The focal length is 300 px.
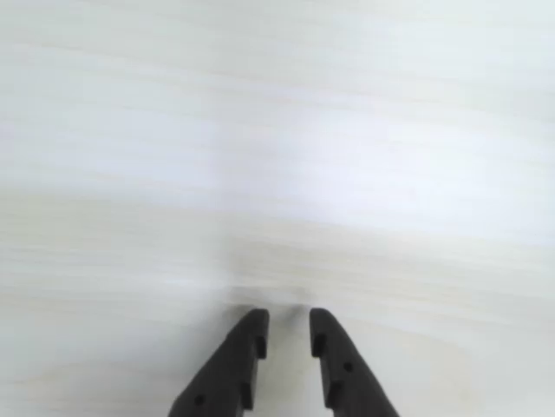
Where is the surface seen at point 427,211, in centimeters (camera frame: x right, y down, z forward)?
(7.1, -0.7, 12.4)

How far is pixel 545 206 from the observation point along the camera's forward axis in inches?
5.06

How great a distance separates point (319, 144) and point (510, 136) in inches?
3.25

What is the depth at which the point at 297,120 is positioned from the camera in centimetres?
12.2

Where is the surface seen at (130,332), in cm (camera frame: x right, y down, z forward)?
(-4.9, 4.2, 12.1)

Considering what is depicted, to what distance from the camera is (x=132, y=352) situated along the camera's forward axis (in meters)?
0.122

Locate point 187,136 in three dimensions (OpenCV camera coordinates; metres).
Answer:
(-0.027, -0.037, 0.122)

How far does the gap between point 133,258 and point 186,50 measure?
0.086m

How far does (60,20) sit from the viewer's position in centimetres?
12.1

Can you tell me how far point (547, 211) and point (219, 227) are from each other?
0.465 feet

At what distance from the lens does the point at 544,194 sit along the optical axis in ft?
0.419

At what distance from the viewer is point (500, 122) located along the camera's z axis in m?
0.127

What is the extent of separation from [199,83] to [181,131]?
0.067ft

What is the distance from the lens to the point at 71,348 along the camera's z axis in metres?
0.121

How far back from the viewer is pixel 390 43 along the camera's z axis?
12.4 centimetres

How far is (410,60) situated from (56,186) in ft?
0.498

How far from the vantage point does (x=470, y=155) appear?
0.125 m

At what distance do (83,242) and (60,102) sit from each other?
0.057 metres
